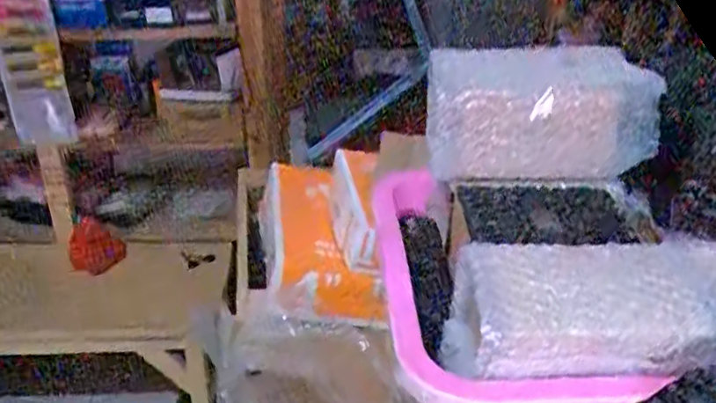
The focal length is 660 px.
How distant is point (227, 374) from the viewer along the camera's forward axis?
0.75 meters

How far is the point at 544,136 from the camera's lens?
21.41 inches

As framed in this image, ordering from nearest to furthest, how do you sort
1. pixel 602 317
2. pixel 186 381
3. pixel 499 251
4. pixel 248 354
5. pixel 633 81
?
pixel 602 317 → pixel 499 251 → pixel 633 81 → pixel 248 354 → pixel 186 381

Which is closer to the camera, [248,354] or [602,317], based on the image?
[602,317]

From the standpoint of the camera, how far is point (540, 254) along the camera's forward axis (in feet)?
1.50

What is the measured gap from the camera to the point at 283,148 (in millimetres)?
767

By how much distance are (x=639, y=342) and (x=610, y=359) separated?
0.02 metres

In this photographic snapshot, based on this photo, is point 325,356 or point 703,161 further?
point 325,356

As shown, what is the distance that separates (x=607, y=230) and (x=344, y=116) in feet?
1.24

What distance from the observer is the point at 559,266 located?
0.45 meters

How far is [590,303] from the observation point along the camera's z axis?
0.42m

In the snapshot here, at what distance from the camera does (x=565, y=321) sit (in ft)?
1.35

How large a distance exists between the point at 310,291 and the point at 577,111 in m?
0.33

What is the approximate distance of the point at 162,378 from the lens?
1691 millimetres

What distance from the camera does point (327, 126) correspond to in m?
0.80

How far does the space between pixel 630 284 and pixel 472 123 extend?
18.0 centimetres

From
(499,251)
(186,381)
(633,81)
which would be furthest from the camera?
(186,381)

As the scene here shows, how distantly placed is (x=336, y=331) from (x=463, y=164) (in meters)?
0.24

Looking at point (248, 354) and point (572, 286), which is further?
point (248, 354)

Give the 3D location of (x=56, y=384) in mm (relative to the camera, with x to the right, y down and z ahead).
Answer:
(-791, 481, 1744)

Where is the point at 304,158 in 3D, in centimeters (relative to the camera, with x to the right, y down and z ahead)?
(-6.6, -5.3, 82.5)

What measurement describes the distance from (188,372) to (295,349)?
1082 mm

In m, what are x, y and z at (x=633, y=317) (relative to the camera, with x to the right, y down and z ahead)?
(0.171, 0.072, 0.411)
